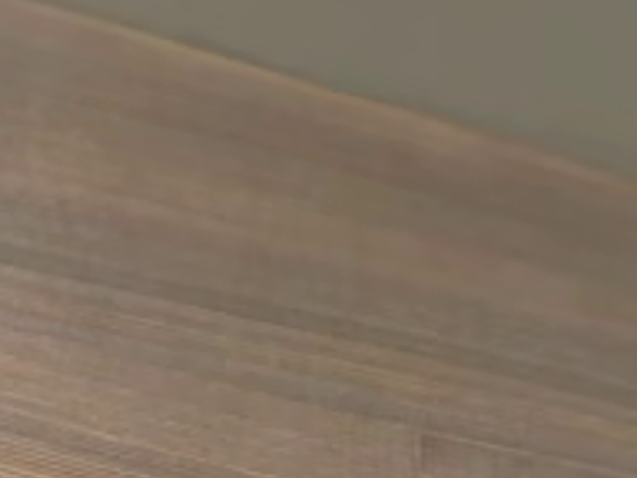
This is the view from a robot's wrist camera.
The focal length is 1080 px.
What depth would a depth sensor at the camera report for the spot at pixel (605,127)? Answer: The spot at pixel (605,127) appears at a camera distance of 25.2 in.
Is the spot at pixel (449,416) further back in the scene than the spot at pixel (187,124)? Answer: Nope.
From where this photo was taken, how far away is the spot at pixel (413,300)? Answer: The range from the camera to the spot at pixel (413,300) is 18.4 in.
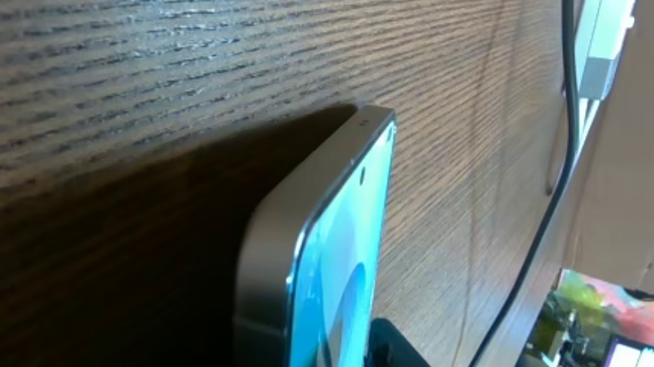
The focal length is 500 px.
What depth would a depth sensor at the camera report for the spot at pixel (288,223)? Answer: The spot at pixel (288,223) appears at a camera distance of 2.4 in.
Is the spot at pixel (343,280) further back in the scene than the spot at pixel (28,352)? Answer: Yep.
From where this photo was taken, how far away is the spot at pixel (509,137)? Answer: The range from the camera to the spot at pixel (509,137) is 9.9 in.
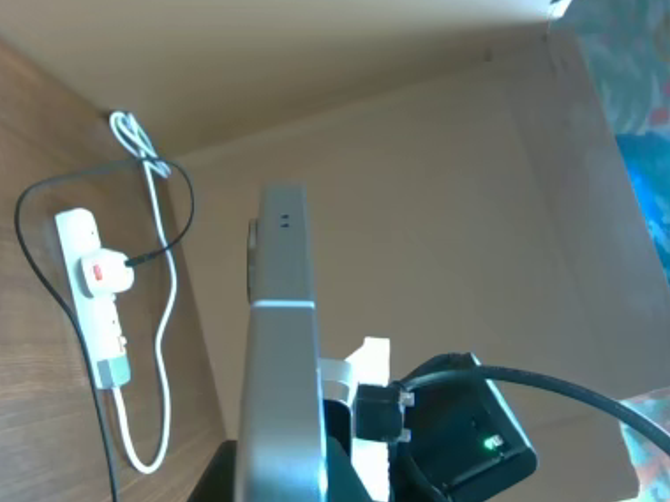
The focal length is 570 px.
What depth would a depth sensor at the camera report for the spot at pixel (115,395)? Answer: The spot at pixel (115,395) appears at a camera distance of 24.4 in.
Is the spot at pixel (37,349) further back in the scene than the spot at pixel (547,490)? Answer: Nope.
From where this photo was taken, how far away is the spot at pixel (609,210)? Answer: The range from the camera to the spot at pixel (609,210) is 38.6 in.
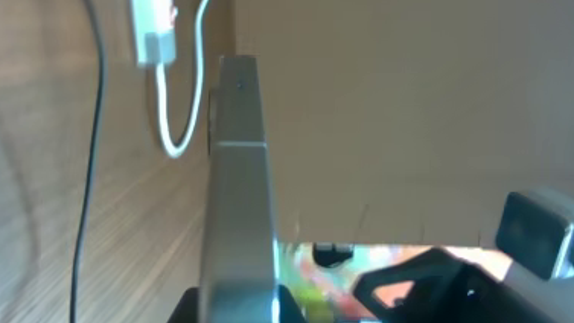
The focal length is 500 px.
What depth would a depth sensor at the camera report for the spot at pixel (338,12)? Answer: The spot at pixel (338,12) appears at a camera distance of 32.5 in.
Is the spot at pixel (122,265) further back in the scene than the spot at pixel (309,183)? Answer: Nope.
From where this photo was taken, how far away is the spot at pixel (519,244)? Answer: The range from the camera to the spot at pixel (519,244) is 12.0 in.
